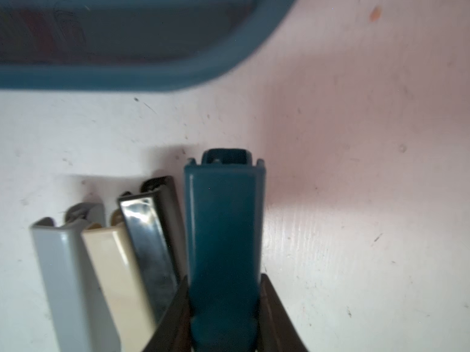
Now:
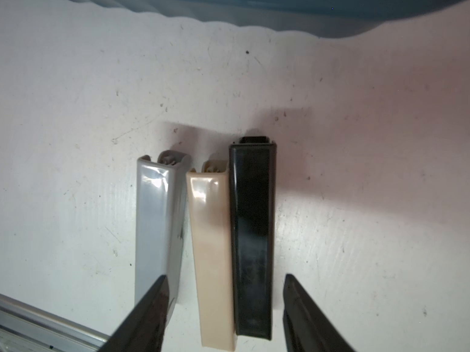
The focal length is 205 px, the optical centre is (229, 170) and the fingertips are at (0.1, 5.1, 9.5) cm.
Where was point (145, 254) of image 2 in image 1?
[62, 319]
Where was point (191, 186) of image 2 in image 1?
[90, 244]
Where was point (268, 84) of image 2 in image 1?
[161, 127]
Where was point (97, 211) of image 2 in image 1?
[19, 276]
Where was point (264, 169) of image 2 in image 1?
[157, 215]
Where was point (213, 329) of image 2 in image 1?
out of view
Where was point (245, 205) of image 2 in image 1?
[147, 253]
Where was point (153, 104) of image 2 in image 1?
[56, 160]
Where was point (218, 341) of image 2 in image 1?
out of view
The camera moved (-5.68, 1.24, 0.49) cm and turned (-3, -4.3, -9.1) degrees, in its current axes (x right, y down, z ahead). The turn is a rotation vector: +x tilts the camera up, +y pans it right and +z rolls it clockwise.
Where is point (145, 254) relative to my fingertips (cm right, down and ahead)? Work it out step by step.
Same point in image 1: (62, 319)
Lens distortion: small
Without the rotation = (62, 319) rotated by (3, 4.3, 9.1) degrees = (72, 271)
Parallax in x = 72 - 145 = -73 px
Pixels from centre = 72 - 229 = -157 px
Depth = (focal length * move right - pixels from centre * move ahead) / parallax = (205 * (-5.68) - (-157) * 0.49) / (-73) = (-1164.4 - (-76.93)) / (-73) = -1087.47 / (-73) = 14.9 cm
Right of the camera ≈ -6.0 cm
Down from the camera ≈ 5.7 cm
Offset = (right, down, depth) - fingertips = (-6.0, 5.7, 14.9) - (0.1, 5.1, 9.5) = (-6.1, 0.6, 5.4) cm
If I closed now, would that point be between the fingertips? no
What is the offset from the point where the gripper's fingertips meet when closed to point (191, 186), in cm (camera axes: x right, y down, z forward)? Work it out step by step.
Same point in image 1: (90, 244)
Lens distortion: small
Without the rotation = (90, 244) rotated by (3, 4.3, 9.1) degrees = (105, 209)
Parallax in x = 105 - 191 = -86 px
Pixels from centre = 105 - 229 = -124 px
Depth = (focal length * move right - pixels from centre * move ahead) / parallax = (205 * (-5.68) - (-124) * 0.49) / (-86) = (-1164.4 - (-60.76)) / (-86) = -1103.64 / (-86) = 12.8 cm
Right of the camera = (x - centre x) * depth / focal length = (191 - 229) * 12.8 / 205 = -2.4 cm
Down from the camera = (y - centre y) * depth / focal length = (186 - 170) * 12.8 / 205 = 1.0 cm
Offset = (right, down, depth) - fingertips = (-2.4, 1.0, 12.8) - (0.1, 5.1, 9.5) = (-2.5, -4.1, 3.3) cm
If I closed now, would that point be between the fingertips? no
